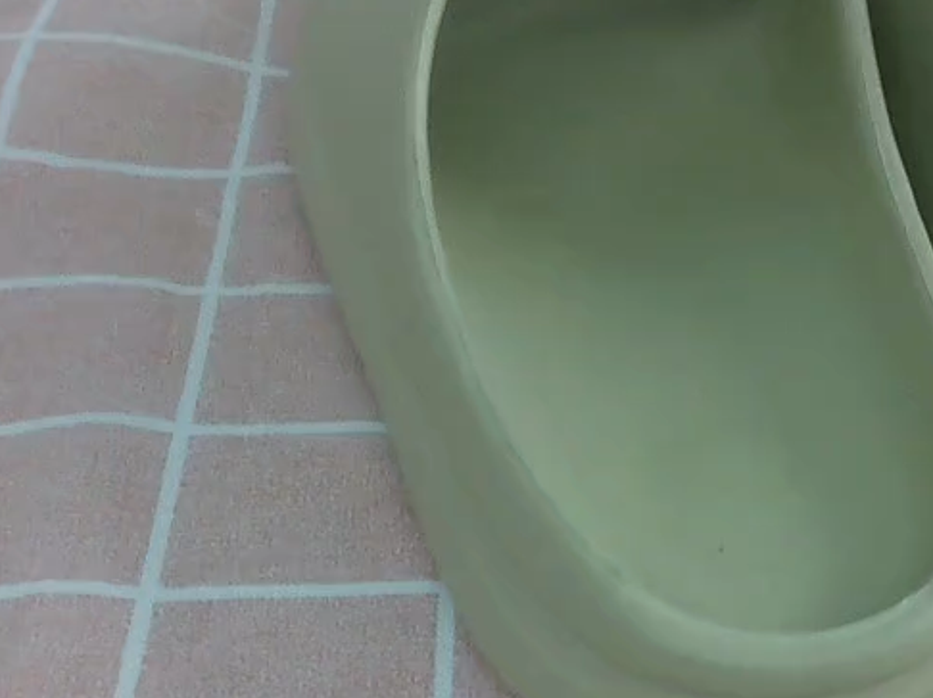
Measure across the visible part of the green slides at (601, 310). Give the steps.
Actual size ≈ 9.6 cm
Opposite edges: (368, 379), (921, 217)
Size in pixels = sqrt((921 - 368)^2 + (379 - 217)^2) = 576 px
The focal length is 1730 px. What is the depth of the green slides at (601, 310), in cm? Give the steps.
Distance from the camera = focal length * actual size / size in pixels = 1730 * 9.6 / 576 = 28.8 cm
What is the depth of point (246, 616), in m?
0.277
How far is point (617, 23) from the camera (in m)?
0.357
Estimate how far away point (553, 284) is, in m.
0.312
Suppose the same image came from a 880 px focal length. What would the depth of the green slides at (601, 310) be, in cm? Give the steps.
Distance from the camera = focal length * actual size / size in pixels = 880 * 9.6 / 576 = 14.7 cm
